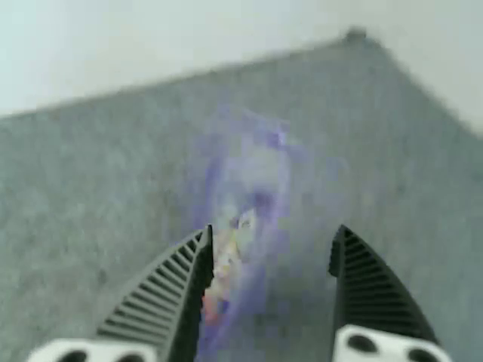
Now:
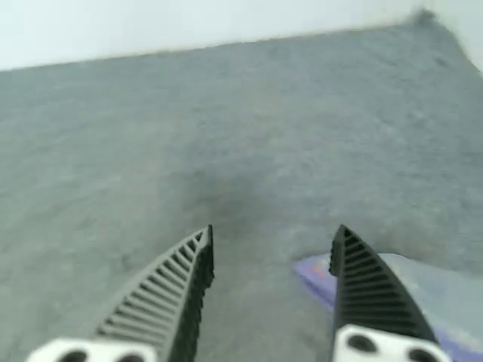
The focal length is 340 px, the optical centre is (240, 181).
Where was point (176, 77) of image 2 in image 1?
[135, 107]
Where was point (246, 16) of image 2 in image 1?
[193, 48]
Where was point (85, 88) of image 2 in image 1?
[53, 125]
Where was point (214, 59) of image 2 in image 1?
[169, 88]
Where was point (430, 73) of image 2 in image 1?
[363, 82]
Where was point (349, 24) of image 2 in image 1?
[288, 46]
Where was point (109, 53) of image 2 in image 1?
[72, 92]
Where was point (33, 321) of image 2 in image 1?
[23, 332]
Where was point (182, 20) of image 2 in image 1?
[136, 58]
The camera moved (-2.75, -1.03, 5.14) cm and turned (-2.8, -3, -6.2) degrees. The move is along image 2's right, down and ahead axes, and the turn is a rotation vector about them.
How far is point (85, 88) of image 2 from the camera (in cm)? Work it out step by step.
Match in image 1: (53, 125)
Lens distortion: small
Corrected for the turn = (53, 125) rotated by (2.8, 3, 6.2) degrees = (82, 91)
Disparity in x = 82 - 85 = -3 px, too small to triangulate
Depth by eye ≈ 37.6 cm
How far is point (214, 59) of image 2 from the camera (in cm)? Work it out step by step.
Match in image 1: (169, 88)
Lens distortion: small
Corrected for the turn = (169, 88) rotated by (2.8, 3, 6.2) degrees = (198, 65)
Disparity in x = 198 - 214 = -16 px
Pixels from centre = 198 - 240 = -42 px
Depth = (focal length * move right - pixels from centre * move ahead) / disparity = (340 * (-2.75) - (-42) * 5.14) / (-16) = (-935 - (-215.88)) / (-16) = -719.12 / (-16) = 44.9 cm
